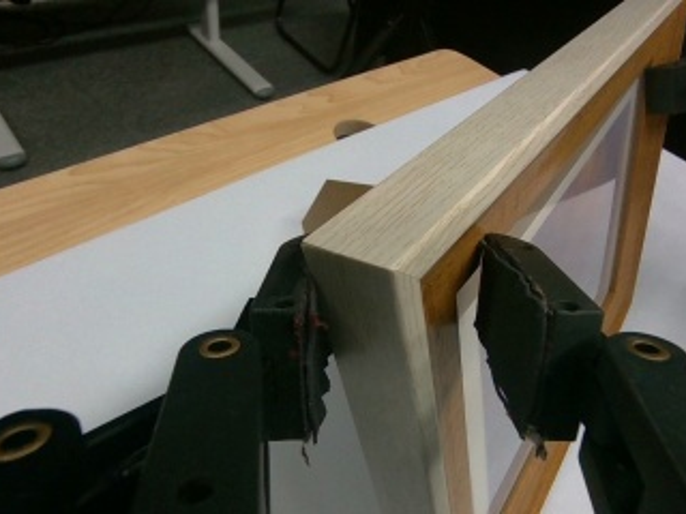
how far apart the surface at x=472, y=290 and the surface at x=624, y=67
Give it in cm.
Answer: 14.2 cm.
From the camera, how far is the surface at x=515, y=225 (cm)?
Answer: 11.7 cm.
How far are the surface at x=515, y=225 and the surface at x=374, y=380 from each other (cm)?
Answer: 5.4 cm.
